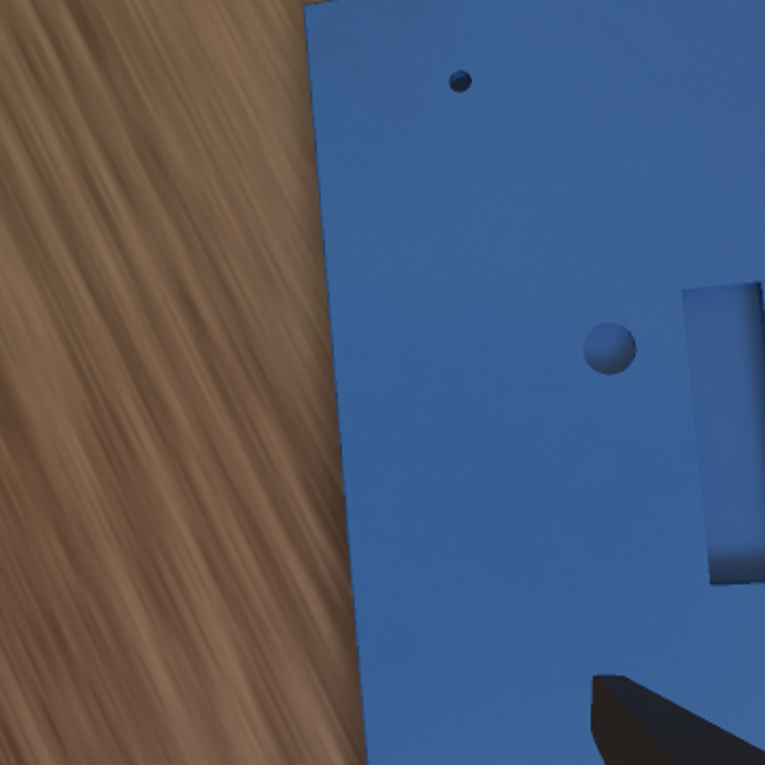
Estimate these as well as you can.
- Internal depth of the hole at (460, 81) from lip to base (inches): 0.2 inches
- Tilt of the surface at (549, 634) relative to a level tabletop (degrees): 0°
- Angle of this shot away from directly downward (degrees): 8°
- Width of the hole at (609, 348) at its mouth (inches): 0.4 inches
